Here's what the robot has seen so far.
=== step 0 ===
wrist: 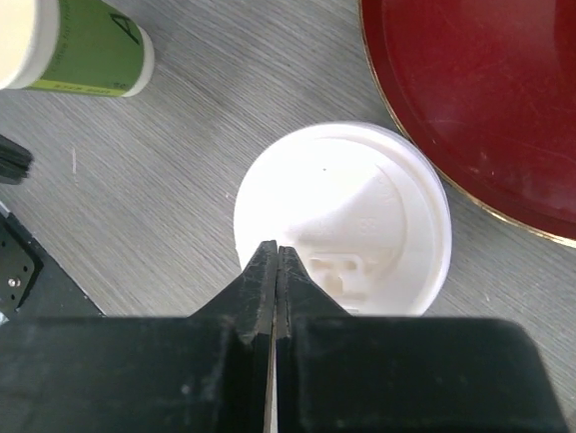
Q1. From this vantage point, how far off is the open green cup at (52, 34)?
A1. It's roughly 223 mm from the lens.

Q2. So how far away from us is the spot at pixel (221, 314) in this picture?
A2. Approximately 81 mm.

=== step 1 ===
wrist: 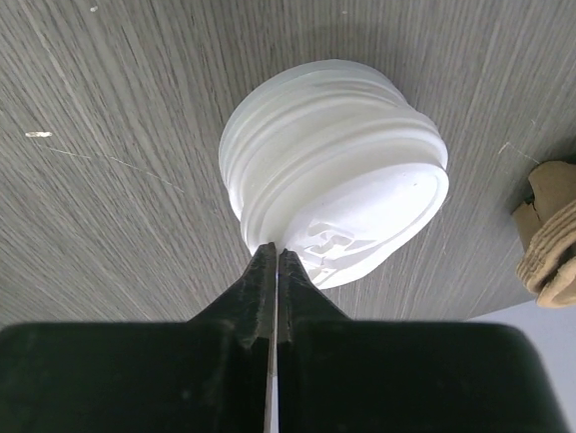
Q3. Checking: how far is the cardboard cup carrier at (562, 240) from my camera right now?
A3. Estimated at 213 mm.

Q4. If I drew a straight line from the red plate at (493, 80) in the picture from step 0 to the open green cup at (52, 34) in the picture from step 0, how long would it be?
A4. About 257 mm, straight-line.

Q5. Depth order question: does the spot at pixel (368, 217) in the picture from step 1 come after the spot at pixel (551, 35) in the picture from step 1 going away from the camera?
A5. No.

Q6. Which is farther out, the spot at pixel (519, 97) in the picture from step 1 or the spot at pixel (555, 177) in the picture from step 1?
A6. The spot at pixel (555, 177) in the picture from step 1 lies farther out.

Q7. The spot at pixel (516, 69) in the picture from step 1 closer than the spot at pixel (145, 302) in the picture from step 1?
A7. Yes.

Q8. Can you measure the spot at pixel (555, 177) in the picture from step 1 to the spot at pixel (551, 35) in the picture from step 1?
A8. It comes to 97 mm.

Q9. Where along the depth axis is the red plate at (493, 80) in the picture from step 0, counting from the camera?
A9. Looks like 222 mm.

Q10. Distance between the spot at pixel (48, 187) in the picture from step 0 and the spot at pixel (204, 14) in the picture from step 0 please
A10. Close to 231 mm.

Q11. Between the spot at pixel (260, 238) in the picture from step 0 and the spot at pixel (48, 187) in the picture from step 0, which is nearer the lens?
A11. The spot at pixel (260, 238) in the picture from step 0 is the nearer one.

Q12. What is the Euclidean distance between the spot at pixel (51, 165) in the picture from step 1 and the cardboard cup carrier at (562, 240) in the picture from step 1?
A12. I'd say 255 mm.

